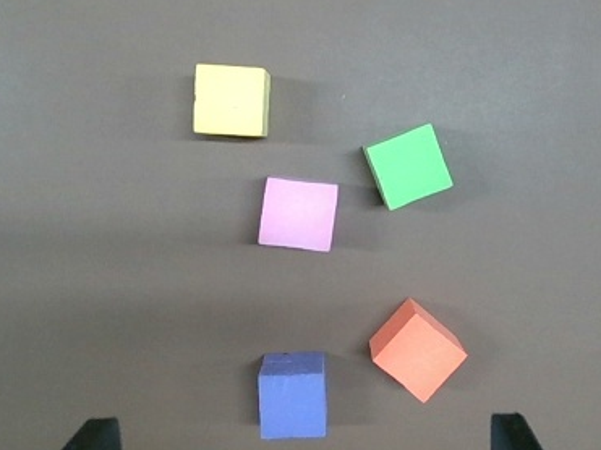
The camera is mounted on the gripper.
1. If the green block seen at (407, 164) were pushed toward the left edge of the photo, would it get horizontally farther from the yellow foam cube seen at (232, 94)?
no
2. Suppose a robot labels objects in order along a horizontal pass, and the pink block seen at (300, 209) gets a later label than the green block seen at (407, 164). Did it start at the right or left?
right
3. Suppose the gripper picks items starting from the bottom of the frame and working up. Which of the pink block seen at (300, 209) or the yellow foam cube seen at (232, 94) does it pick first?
the pink block
